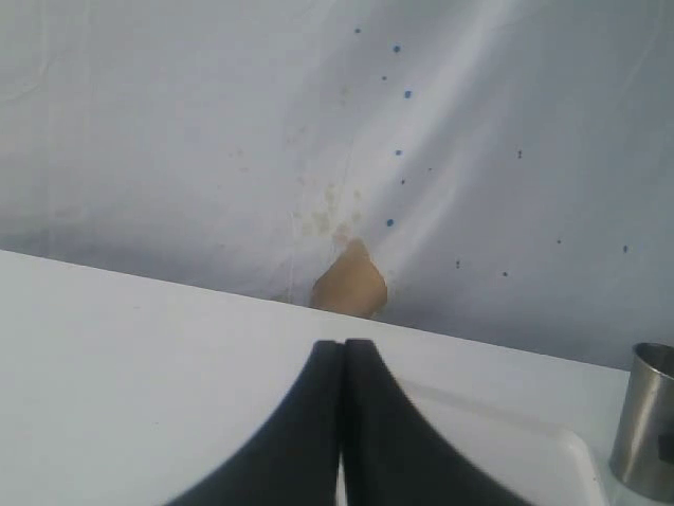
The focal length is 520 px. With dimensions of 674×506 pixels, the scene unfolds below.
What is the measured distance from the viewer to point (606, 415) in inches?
24.25

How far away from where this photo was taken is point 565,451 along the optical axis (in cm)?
53.3

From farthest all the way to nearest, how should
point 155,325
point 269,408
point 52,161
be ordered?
point 52,161 > point 155,325 > point 269,408

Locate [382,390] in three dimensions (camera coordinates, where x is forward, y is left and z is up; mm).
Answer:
(92, -8, -24)

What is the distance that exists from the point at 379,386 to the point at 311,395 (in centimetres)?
1.2

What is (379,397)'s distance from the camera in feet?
0.294

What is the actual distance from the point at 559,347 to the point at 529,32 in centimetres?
45.6

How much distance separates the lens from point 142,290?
0.730 metres

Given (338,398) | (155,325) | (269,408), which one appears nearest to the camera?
(338,398)

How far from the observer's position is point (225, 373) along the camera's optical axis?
57.4cm

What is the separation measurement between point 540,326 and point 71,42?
2.569ft

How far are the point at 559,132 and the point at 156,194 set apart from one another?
22.67 inches

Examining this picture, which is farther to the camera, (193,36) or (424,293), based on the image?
(424,293)

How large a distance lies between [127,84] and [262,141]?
0.664ft

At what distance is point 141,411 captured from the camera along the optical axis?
49.2 centimetres

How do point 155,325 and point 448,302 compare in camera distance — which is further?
point 448,302

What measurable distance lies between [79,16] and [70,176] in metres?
0.228

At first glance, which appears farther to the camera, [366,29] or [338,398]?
[366,29]

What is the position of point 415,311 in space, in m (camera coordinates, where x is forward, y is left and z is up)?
(0.806, -0.120, -0.090)

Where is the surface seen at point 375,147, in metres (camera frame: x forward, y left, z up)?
(0.722, -0.053, 0.147)

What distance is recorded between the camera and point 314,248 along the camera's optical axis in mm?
792

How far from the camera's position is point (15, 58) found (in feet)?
2.380

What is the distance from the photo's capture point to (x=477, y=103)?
26.84 inches
